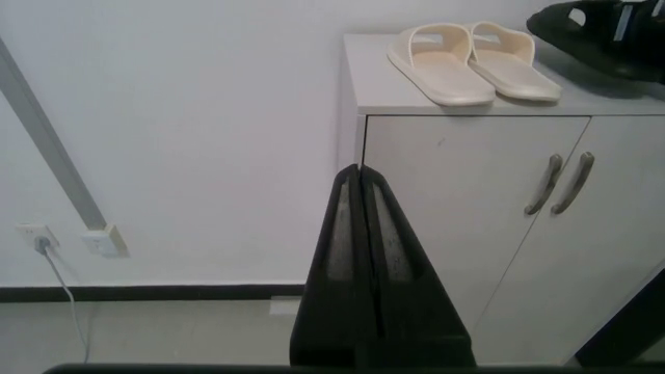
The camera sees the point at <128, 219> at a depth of 632 mm.
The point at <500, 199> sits 346 mm from the camera.
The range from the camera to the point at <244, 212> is 632 mm.
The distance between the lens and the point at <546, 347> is 572 mm.
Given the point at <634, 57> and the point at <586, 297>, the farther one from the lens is the point at <586, 297>.
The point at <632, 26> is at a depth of 288 mm.
